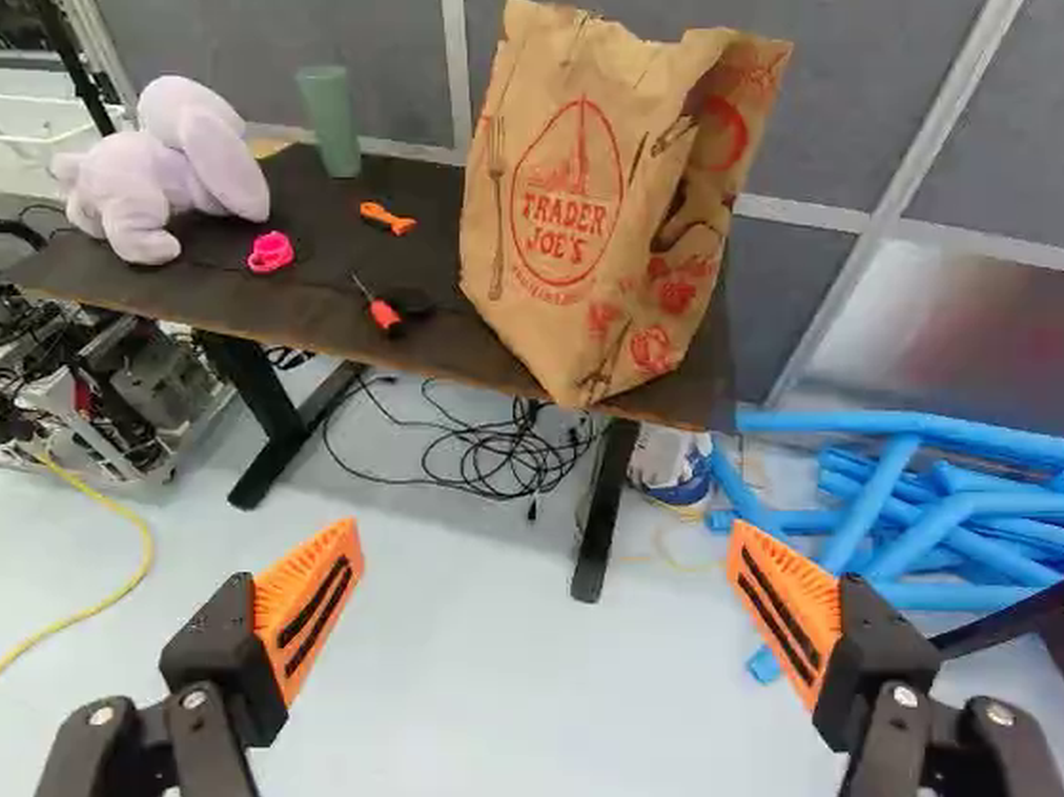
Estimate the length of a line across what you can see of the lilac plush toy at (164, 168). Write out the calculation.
True span ≈ 29.6 cm
Opposite edges: (67, 211), (240, 136)
Apparent span = √((240 - 67)² + (211 - 136)²) = 189 px
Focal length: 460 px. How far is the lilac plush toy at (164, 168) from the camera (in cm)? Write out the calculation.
Distance = focal length · true span / apparent span = 460 · 29.6 / 189 = 72.0 cm
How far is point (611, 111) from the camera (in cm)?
42.4
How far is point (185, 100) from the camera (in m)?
0.649
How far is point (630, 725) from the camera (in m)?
0.884
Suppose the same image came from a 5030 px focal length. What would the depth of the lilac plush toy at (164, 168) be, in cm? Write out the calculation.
Distance = focal length · true span / apparent span = 5030 · 29.6 / 189 = 787.8 cm
